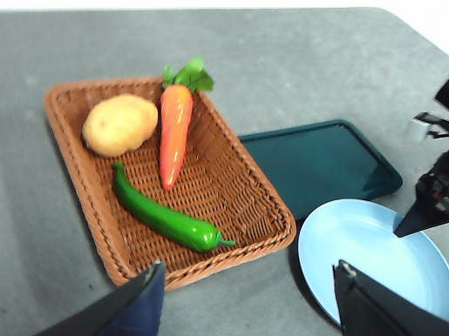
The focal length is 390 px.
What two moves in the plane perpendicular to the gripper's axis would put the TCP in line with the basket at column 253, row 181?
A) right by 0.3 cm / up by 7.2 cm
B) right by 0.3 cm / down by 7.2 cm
B) right by 0.3 cm / down by 7.2 cm
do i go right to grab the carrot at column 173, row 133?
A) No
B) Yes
A) No
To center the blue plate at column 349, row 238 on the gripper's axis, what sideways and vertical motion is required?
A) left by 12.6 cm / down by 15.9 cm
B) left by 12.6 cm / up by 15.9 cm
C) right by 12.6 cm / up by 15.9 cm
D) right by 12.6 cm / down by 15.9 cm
D) right by 12.6 cm / down by 15.9 cm
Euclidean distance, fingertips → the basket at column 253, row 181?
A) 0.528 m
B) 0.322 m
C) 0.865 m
B) 0.322 m
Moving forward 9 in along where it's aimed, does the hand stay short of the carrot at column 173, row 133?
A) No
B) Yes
B) Yes
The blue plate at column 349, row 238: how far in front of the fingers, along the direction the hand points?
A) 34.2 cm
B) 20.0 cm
A) 34.2 cm
